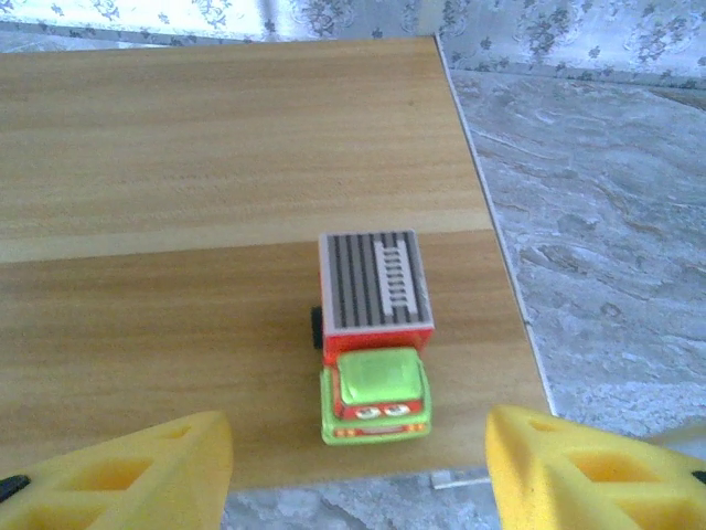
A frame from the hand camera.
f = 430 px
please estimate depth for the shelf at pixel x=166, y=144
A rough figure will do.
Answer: About 18 cm
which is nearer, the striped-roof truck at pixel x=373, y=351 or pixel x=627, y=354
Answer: The striped-roof truck at pixel x=373, y=351
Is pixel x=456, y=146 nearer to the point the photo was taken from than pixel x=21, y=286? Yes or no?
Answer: No
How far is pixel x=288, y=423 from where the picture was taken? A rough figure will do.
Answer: About 12 cm
